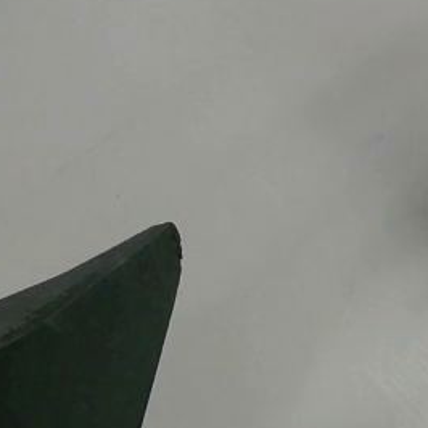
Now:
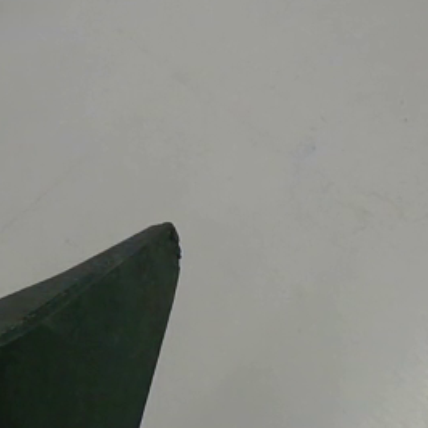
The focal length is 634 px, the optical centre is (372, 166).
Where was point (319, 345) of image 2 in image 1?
[362, 343]
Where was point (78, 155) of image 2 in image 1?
[137, 107]
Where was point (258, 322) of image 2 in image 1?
[302, 309]
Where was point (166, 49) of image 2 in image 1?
[239, 10]
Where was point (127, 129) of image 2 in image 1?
[190, 88]
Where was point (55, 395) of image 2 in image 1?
on the gripper
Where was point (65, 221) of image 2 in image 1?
[117, 174]
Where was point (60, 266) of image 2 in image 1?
[107, 220]
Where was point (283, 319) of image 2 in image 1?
[329, 310]
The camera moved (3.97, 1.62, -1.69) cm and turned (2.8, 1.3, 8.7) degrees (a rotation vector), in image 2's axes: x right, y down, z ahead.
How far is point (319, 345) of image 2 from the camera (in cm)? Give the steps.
Match in image 1: (362, 343)
Lens distortion: small
Corrected for the turn = (362, 343) rotated by (-2.8, -1.3, -8.7) degrees = (377, 377)
Shift in x = 377 − 319 = 58 px
Pixels from centre = 377 − 372 = 5 px
Depth = (focal length × move right − pixels from centre × move ahead) ÷ shift = (634 × 3.97 − 5 × (-1.69)) ÷ 58 = (2516.98 − (-8.45)) ÷ 58 = 2525.43 ÷ 58 = 43.5 cm
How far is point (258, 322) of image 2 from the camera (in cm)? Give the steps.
Match in image 1: (302, 309)
Lens distortion: small
Corrected for the turn = (302, 309) rotated by (-2.8, -1.3, -8.7) degrees = (312, 352)
Shift in x = 312 − 258 = 54 px
Pixels from centre = 312 − 372 = -60 px
Depth = (focal length × move right − pixels from centre × move ahead) ÷ shift = (634 × 3.97 − (-60) × (-1.69)) ÷ 54 = (2516.98 − 101.4) ÷ 54 = 2415.58 ÷ 54 = 44.7 cm
